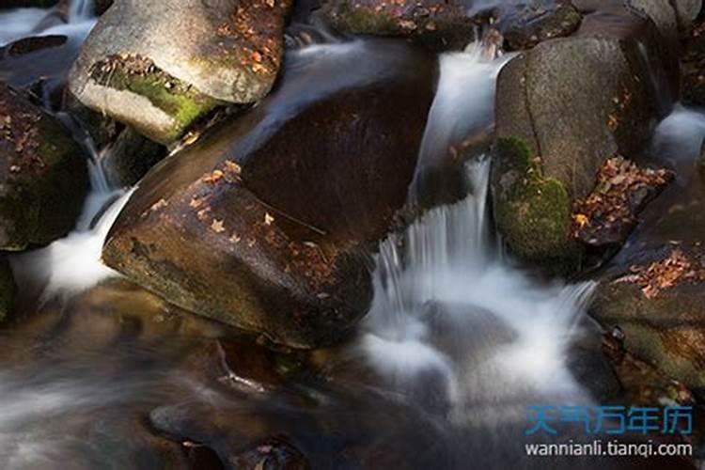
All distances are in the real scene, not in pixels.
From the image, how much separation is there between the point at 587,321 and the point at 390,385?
1693 millimetres

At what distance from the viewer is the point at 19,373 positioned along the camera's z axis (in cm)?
650

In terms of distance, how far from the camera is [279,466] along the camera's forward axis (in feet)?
17.9

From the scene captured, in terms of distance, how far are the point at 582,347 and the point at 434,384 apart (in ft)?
3.99

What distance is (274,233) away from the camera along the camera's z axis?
20.7 ft

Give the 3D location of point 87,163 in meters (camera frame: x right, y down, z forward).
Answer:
(-2.71, -0.74, 8.10)

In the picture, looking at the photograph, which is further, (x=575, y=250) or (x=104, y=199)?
(x=104, y=199)

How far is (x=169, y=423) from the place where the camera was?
5922mm

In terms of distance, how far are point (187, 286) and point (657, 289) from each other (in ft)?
12.1

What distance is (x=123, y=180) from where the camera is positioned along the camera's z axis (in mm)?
8031

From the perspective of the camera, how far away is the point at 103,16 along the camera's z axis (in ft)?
27.0

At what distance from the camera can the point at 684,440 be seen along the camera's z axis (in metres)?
5.68

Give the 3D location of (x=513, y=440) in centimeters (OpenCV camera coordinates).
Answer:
(121, 154, 594)

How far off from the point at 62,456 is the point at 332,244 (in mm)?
2583

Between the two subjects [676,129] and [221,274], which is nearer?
[221,274]

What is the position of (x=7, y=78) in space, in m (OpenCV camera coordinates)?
(-4.00, -1.82, 9.21)

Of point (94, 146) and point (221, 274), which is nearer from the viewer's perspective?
point (221, 274)

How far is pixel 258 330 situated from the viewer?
6.49 metres

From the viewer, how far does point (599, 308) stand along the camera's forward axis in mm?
6332

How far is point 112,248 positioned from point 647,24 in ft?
18.4

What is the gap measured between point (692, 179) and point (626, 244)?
1024mm
